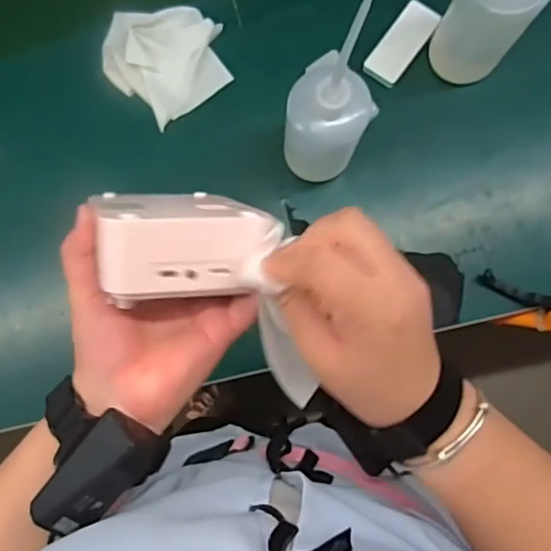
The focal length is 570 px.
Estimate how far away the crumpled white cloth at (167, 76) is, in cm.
67.2
